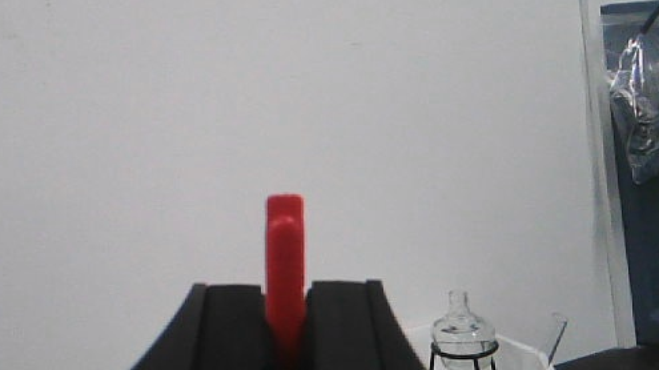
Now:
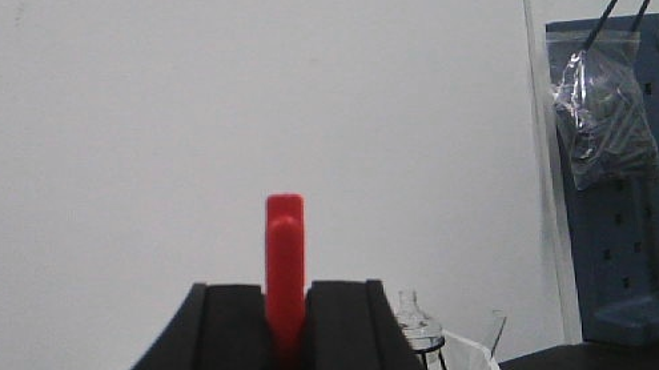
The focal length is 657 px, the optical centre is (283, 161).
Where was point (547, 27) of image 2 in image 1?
[603, 9]
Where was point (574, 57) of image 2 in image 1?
[631, 42]
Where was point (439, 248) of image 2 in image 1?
[486, 244]
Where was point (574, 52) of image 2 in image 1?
[631, 36]
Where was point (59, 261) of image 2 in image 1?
[88, 255]
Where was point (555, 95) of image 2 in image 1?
[612, 81]
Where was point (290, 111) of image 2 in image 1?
[330, 98]
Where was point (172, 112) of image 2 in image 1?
[206, 98]
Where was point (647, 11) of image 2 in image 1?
out of view
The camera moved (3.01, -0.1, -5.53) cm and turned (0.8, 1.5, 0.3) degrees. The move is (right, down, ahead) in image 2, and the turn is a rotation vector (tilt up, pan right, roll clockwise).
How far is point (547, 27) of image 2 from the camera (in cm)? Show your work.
In image 1: (603, 9)
Lens distortion: small
Without the rotation = (603, 9) rotated by (-0.8, -1.5, -0.3) degrees = (580, 19)
Shift in x = 580 − 547 = 33 px
Pixels from centre = 580 − 283 = 297 px
Depth = (focal length × move right − pixels from centre × move ahead) / shift = (657 × 3.01 − 297 × (-5.53)) / 33 = (1977.57 − (-1642.41)) / 33 = 3619.98 / 33 = 109.7 cm
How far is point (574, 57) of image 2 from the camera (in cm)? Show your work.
In image 1: (631, 42)
Lens distortion: small
Without the rotation = (631, 42) rotated by (-0.8, -1.5, -0.3) degrees = (608, 51)
Shift in x = 608 − 574 = 34 px
Pixels from centre = 608 − 283 = 325 px
Depth = (focal length × move right − pixels from centre × move ahead) / shift = (657 × 3.01 − 325 × (-5.53)) / 34 = (1977.57 − (-1797.25)) / 34 = 3774.82 / 34 = 111.0 cm
